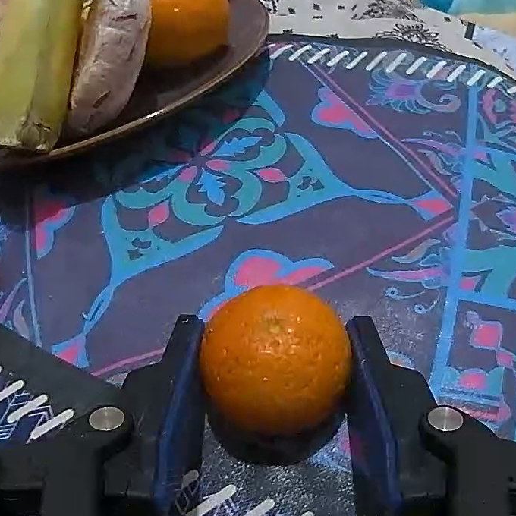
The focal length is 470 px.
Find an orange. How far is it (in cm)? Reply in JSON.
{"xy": [273, 350], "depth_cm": 9.8}
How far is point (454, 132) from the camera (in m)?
0.180
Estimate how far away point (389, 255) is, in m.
0.144
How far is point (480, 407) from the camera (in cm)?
10.7
